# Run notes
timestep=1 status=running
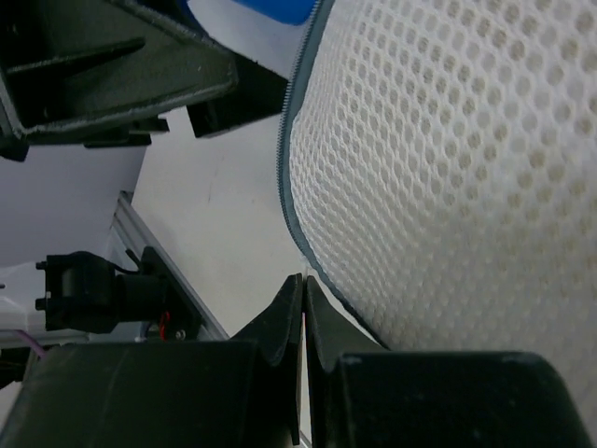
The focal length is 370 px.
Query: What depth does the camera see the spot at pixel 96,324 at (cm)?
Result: 41.7
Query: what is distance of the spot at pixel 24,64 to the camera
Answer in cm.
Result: 13.1
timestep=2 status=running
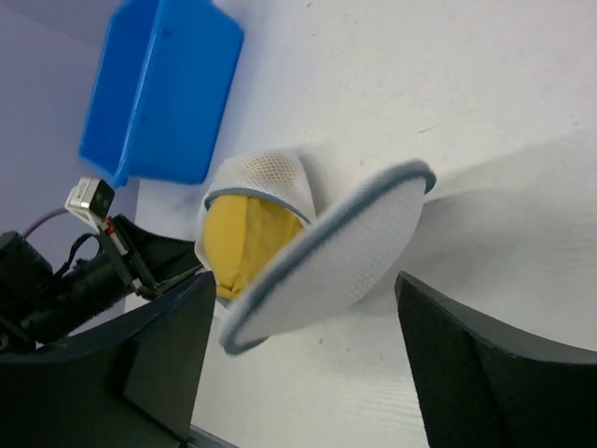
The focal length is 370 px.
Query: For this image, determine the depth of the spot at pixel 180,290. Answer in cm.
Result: 12.2
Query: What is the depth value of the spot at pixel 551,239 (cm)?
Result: 19.9
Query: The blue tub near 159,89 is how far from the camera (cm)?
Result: 46.5
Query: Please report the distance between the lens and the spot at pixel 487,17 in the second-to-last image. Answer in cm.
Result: 8.7
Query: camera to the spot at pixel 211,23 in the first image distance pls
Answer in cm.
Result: 52.5
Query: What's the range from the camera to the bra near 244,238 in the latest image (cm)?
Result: 30.6
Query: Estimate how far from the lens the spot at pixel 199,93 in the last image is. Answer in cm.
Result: 50.8
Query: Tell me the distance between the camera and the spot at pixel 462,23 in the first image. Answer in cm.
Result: 9.1
